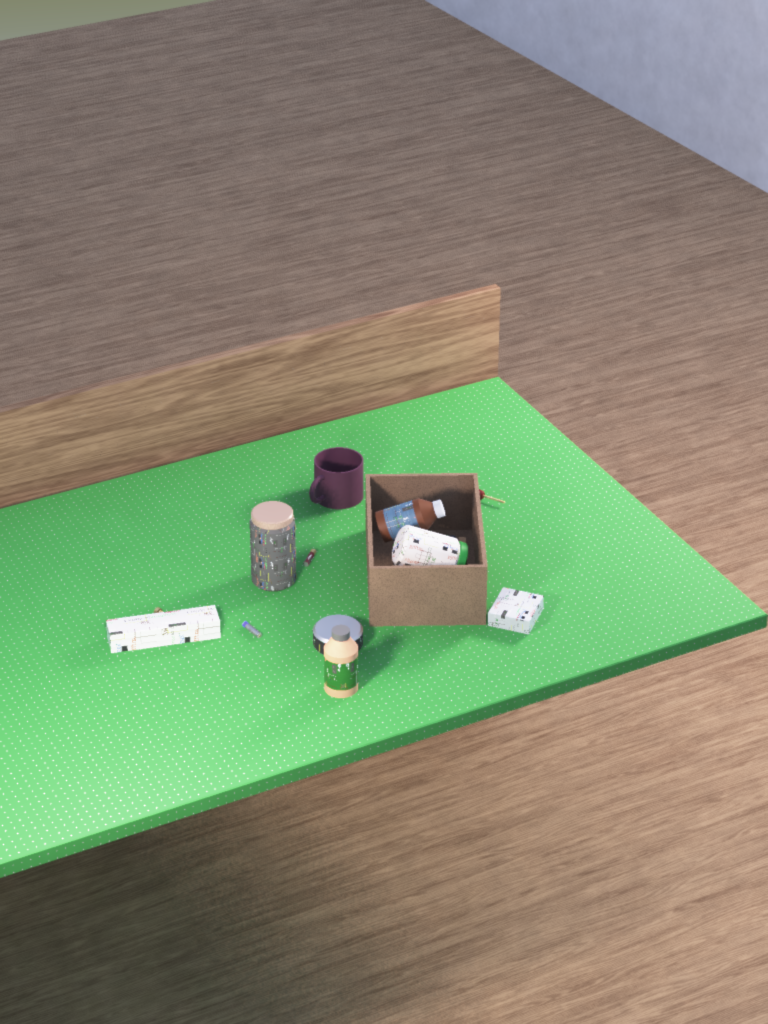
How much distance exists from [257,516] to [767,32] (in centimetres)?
361.3

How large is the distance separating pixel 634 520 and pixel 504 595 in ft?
1.238

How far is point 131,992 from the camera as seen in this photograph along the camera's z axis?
15.192 feet

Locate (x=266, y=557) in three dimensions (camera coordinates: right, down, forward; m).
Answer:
(-0.203, 0.079, 4.284)

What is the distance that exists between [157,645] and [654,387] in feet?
8.679

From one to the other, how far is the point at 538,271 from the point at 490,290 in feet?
7.339

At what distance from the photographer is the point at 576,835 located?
501.1 centimetres

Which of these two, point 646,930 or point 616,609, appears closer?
point 616,609

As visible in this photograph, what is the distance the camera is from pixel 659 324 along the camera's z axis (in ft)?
22.381

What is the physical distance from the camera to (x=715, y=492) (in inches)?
240.09

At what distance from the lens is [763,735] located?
208.16 inches

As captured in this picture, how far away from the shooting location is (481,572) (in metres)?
4.187

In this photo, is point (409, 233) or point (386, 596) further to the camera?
point (409, 233)

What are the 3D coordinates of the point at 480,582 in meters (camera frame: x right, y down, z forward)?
(0.164, 0.120, 4.198)

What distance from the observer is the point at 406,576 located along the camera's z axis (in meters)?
4.188

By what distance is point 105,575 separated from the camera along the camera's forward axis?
4369 millimetres

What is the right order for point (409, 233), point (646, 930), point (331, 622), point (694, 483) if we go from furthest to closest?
point (409, 233)
point (694, 483)
point (646, 930)
point (331, 622)

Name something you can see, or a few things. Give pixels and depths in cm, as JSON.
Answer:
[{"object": "mug", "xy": [338, 478], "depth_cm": 451.5}, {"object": "bottle", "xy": [409, 516], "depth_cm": 429.4}]
